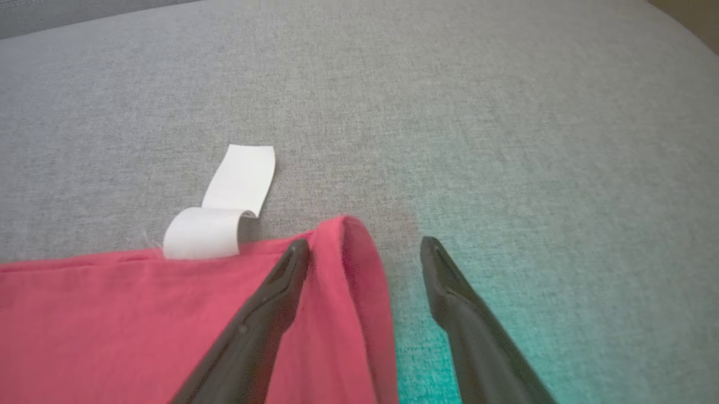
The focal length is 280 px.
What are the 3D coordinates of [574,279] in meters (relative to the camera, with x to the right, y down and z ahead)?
(0.086, 0.022, 0.108)

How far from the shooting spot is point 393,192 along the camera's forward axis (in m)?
0.122

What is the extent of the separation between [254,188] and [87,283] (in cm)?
7.0

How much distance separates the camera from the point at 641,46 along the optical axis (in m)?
0.176

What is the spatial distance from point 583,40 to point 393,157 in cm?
16.4

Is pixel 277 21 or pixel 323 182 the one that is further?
pixel 277 21

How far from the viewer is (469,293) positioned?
0.078 metres

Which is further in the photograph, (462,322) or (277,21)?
(277,21)

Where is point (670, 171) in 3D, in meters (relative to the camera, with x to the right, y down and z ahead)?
(0.155, -0.027, 0.130)

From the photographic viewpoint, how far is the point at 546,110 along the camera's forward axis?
0.142m

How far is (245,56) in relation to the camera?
159 mm

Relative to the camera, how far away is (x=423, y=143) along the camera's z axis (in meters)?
0.132

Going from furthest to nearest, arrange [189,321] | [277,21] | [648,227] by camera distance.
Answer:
1. [277,21]
2. [648,227]
3. [189,321]

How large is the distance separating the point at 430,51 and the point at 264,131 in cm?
10.8

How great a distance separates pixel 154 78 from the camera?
0.496 feet

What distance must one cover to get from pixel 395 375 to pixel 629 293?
10.0cm

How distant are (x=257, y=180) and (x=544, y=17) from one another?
0.220 metres

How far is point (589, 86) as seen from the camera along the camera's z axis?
0.499 ft

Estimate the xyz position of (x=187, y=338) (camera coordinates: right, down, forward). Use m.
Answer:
(-0.058, 0.039, 0.092)

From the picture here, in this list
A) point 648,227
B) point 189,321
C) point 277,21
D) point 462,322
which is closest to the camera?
point 462,322

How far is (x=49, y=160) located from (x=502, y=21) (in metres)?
0.272

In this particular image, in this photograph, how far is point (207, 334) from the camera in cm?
9.3

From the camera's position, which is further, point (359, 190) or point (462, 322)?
point (359, 190)
